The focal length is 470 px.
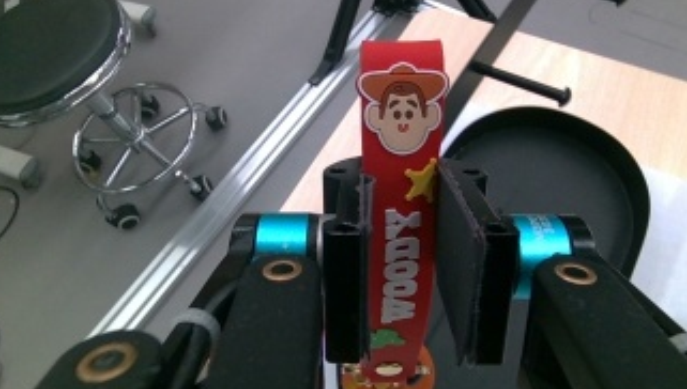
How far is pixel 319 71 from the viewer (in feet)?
4.169

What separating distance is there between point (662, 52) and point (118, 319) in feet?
4.902

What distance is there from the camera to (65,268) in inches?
44.67

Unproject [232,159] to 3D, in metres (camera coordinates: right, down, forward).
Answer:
(-0.286, -0.092, 1.203)

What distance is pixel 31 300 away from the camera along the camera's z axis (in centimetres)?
111.3

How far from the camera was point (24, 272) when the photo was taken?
114.7 cm

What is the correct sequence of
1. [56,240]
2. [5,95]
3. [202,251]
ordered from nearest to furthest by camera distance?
[5,95]
[202,251]
[56,240]

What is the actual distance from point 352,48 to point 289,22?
0.232 metres

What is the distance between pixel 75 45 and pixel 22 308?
0.661m

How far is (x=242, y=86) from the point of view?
4.279 feet

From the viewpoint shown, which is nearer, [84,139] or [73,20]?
[73,20]

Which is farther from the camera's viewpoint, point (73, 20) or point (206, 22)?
point (206, 22)

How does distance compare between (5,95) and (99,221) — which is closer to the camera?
(5,95)

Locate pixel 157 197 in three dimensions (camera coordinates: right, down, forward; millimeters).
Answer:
(-467, 7, 1181)

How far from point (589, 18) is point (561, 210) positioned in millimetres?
1161

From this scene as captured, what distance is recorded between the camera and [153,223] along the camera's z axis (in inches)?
45.26

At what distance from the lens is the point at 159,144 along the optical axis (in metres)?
1.233

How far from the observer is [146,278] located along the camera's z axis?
108.4 centimetres

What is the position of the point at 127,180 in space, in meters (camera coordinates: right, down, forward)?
(-0.546, -0.036, 1.187)

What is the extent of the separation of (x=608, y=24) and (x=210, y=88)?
44.48 inches

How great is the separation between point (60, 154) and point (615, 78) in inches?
53.16

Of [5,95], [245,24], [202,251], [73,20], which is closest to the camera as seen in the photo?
[5,95]

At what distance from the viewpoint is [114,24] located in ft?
2.753
